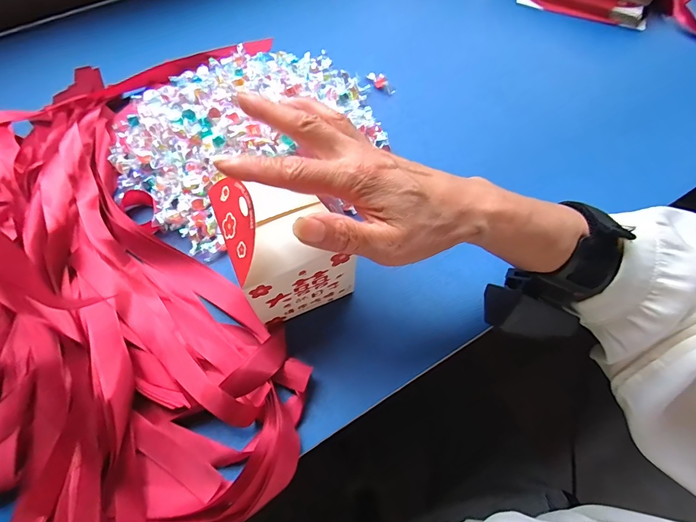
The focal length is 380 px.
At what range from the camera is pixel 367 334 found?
31.1cm

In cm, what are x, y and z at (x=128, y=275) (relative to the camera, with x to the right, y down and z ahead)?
(-18.2, 1.2, 31.5)

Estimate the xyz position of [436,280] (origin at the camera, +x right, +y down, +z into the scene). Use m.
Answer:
(0.077, 0.017, 0.330)

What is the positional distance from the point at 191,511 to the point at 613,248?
1.040 ft

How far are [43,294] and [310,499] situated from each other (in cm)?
49.2

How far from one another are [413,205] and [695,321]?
0.209 m

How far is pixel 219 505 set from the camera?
242 millimetres

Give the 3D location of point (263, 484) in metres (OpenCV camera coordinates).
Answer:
(-0.052, 0.139, 0.236)

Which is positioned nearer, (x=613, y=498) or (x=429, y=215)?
(x=429, y=215)

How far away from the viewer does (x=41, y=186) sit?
1.070ft

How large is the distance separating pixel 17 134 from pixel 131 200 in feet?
0.474

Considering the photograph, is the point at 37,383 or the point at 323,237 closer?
the point at 323,237

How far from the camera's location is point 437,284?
12.96 inches

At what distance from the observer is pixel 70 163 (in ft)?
1.140

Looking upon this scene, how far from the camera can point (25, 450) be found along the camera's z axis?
0.256 meters

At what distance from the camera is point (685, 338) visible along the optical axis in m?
0.254

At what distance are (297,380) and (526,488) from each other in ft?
1.274

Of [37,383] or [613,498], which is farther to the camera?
[613,498]

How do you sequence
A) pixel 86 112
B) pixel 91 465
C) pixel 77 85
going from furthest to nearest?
pixel 77 85 → pixel 86 112 → pixel 91 465

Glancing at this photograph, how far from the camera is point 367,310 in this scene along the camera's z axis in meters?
0.321

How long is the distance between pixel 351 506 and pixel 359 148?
0.523 m

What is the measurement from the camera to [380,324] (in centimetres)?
31.7

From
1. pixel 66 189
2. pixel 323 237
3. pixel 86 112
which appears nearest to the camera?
pixel 323 237
